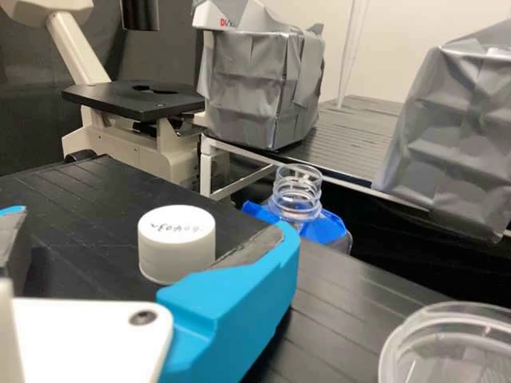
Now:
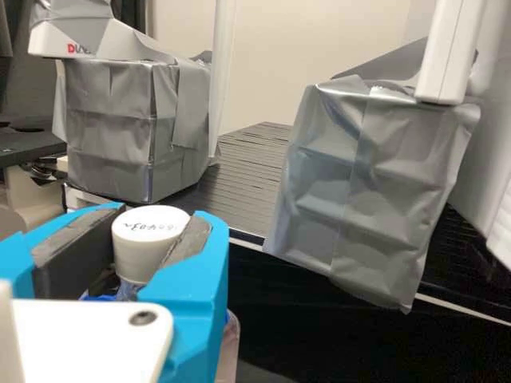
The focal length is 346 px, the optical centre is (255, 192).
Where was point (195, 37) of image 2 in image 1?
[284, 13]
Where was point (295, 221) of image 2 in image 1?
[404, 162]
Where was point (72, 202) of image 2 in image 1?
[205, 149]
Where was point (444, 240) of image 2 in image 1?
out of view
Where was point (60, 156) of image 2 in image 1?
[197, 112]
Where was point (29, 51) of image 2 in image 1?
[193, 24]
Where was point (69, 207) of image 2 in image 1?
[202, 153]
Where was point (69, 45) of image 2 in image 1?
[222, 20]
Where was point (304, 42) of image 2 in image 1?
[396, 15]
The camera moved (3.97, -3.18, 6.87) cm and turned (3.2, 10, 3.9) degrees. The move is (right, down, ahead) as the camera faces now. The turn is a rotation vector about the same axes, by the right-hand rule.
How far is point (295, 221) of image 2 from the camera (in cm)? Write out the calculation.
Same point in image 1: (404, 162)
Lens distortion: small
Corrected for the turn = (404, 162) rotated by (-3.2, -10, -3.9) degrees = (335, 175)
Parallax in y = 175 − 221 = -46 px
Pixels from centre = 175 − 192 = -17 px
Depth = (focal length × move down − pixels from centre × move ahead) ÷ parallax = (346 × (-3.18) − (-17) × 6.87) ÷ (-46) = (-1100.28 − (-116.79)) ÷ (-46) = -983.49 ÷ (-46) = 21.4 cm
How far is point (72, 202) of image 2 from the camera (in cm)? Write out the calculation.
Same point in image 1: (205, 149)
Lens distortion: small
Corrected for the turn = (205, 149) rotated by (-3.2, -10, -3.9) degrees = (139, 173)
Parallax in x = 139 − 72 = 67 px
Pixels from centre = 139 − 255 = -116 px
Depth = (focal length × move right − pixels from centre × move ahead) ÷ parallax = (346 × 3.97 − (-116) × 6.87) ÷ 67 = (1373.62 − (-796.92)) ÷ 67 = 2170.54 ÷ 67 = 32.4 cm
